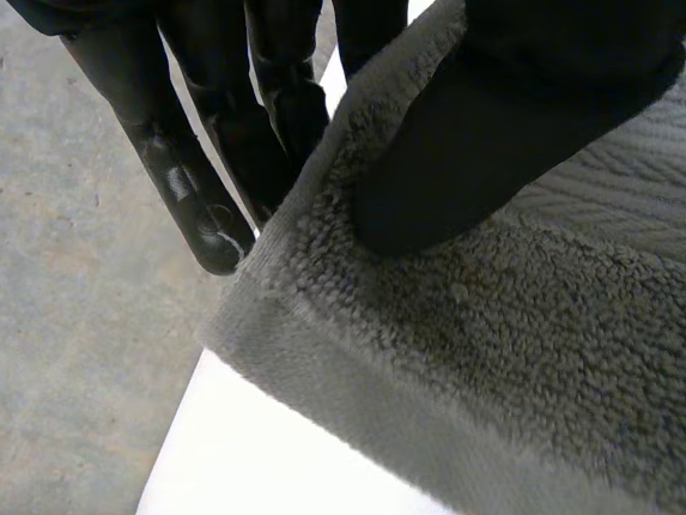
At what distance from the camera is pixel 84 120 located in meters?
0.44

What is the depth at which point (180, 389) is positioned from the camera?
0.50 metres

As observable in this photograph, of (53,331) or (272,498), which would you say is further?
(53,331)

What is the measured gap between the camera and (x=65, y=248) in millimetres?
441

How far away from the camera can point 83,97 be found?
0.43 meters

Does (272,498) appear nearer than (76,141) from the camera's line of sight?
Yes

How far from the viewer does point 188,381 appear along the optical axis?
0.50m

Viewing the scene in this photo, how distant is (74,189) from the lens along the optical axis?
0.44 m

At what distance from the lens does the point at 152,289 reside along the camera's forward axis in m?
0.48

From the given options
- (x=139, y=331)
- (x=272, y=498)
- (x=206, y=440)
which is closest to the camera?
(x=272, y=498)

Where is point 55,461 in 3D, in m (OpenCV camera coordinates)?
(-0.280, 0.199, 0.454)

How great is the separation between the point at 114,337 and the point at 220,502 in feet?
0.68

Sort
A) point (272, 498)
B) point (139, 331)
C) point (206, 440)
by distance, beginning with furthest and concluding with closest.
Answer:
point (139, 331) > point (206, 440) > point (272, 498)

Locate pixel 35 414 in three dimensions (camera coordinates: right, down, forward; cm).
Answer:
(-29.1, 14.9, 44.3)

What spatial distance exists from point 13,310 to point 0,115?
17.2 cm

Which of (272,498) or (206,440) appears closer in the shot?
(272,498)

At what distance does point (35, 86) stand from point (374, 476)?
42.9 cm

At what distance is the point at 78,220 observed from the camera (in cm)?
44.3

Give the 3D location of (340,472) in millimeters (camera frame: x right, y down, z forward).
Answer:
(-1, 118, 254)

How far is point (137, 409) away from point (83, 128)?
28.1cm

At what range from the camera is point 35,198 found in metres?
0.43

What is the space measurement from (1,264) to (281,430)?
30.3cm

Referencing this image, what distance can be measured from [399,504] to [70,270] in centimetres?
37.9
